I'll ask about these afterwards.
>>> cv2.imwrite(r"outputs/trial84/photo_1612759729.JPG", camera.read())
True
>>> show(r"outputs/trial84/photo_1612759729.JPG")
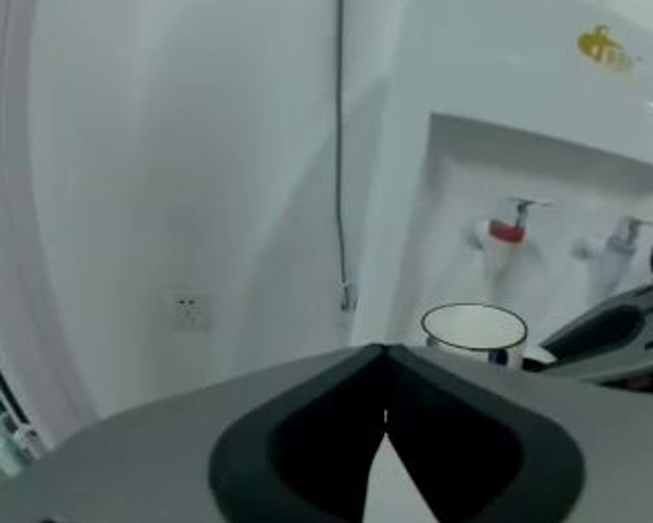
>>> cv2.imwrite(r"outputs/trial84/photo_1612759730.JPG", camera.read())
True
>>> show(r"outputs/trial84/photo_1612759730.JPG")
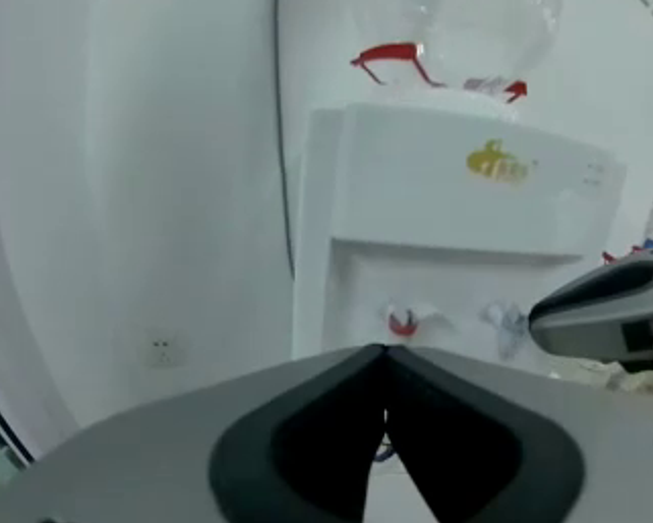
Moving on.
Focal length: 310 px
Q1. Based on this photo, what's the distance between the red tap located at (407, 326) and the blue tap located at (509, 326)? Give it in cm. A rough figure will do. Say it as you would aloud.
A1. ten centimetres

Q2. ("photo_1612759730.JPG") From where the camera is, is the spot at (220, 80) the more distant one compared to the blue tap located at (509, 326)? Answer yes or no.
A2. yes

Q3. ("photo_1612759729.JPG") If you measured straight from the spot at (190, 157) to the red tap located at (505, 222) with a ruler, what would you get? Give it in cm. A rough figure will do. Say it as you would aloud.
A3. forty-three centimetres

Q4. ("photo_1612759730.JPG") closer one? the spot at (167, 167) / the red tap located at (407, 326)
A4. the red tap located at (407, 326)

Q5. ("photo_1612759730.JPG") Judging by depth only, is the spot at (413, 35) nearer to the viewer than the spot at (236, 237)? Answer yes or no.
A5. yes

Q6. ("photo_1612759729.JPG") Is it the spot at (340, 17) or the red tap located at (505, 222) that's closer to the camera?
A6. the red tap located at (505, 222)

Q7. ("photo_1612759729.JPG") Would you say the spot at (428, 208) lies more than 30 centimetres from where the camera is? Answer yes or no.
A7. no

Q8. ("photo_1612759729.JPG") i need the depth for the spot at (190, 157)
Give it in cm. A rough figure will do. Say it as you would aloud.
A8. forty-three centimetres

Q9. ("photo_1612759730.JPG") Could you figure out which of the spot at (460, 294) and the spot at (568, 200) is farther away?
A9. the spot at (460, 294)

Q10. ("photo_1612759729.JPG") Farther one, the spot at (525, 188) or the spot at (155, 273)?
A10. the spot at (155, 273)

